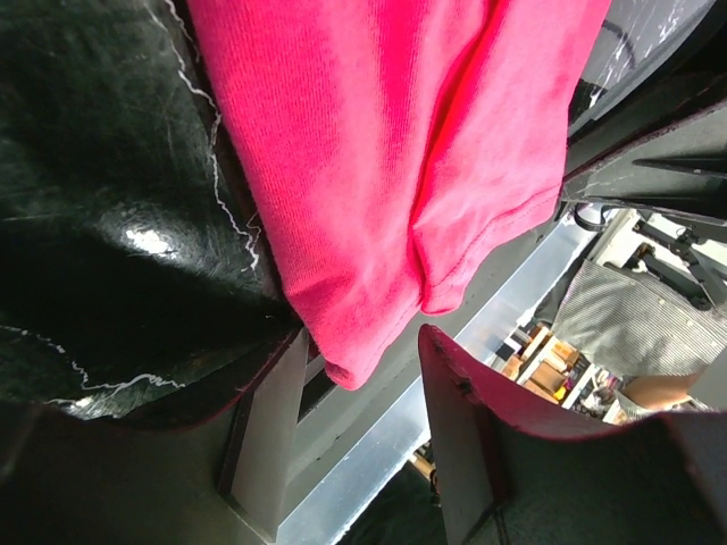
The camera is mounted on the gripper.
Q: need distance point (64, 349) to point (526, 125)
Give it in inches. Format: JSON
A: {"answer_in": 5.9}
Q: What's the distance to point (85, 312) from the camera position? Give it in inches. Format: JSON
A: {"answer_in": 3.2}
Q: the depth at point (658, 100)? Give it in inches. Format: JSON
A: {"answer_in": 8.6}
Q: the depth at point (64, 349)? Give it in inches. Format: JSON
A: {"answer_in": 3.3}
